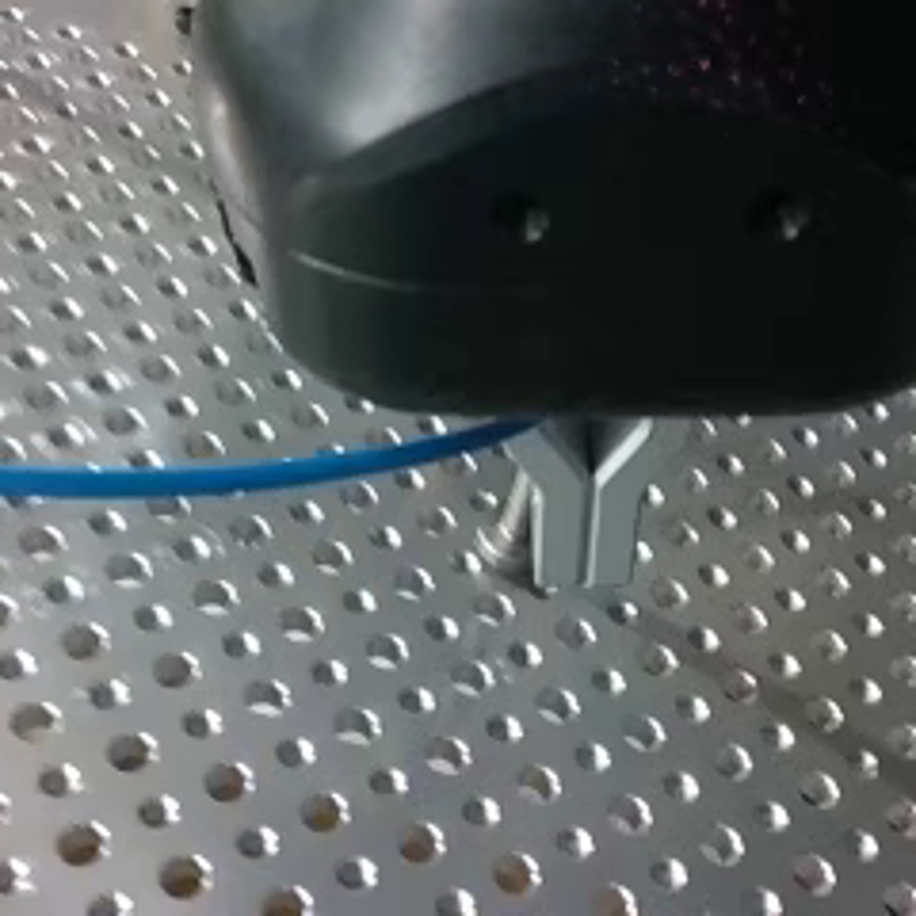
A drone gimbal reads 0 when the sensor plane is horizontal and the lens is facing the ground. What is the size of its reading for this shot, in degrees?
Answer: 42
